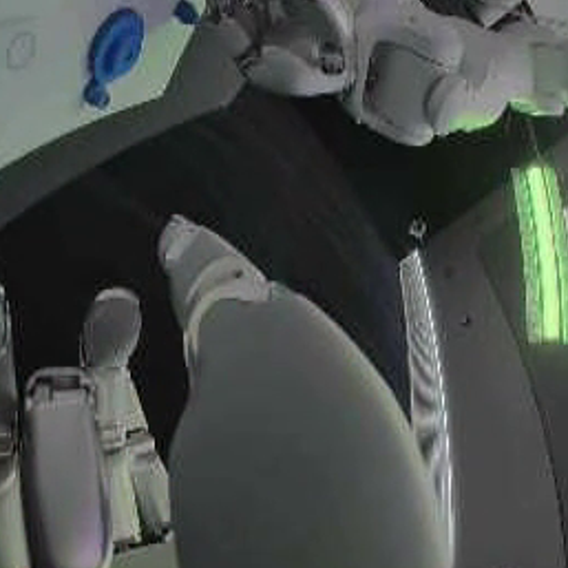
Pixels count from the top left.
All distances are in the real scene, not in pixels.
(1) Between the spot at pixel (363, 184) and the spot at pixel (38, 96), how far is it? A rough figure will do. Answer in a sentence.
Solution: A straight line from the spot at pixel (38, 96) to the spot at pixel (363, 184) would be 282 cm long.
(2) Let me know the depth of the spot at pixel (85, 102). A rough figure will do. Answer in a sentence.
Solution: Looking through the camera, the spot at pixel (85, 102) is about 24 cm away.
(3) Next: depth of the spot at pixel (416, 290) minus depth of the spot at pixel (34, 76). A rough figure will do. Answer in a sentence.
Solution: Relative to the camera, the spot at pixel (416, 290) is deeper than the spot at pixel (34, 76) by 237 cm.
